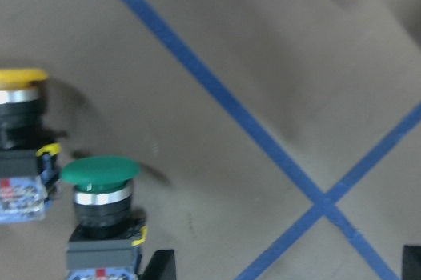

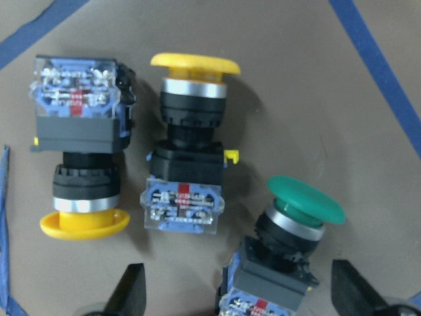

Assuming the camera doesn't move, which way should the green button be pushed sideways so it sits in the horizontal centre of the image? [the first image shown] right
